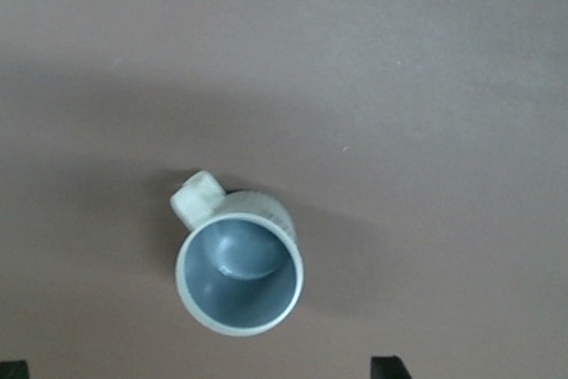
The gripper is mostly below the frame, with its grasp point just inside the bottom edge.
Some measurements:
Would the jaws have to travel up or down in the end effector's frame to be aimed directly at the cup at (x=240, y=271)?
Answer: You'd move down.
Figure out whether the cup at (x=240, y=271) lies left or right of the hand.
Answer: Easy: right.
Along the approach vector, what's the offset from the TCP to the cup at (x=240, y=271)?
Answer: Roughly 11.9 in.
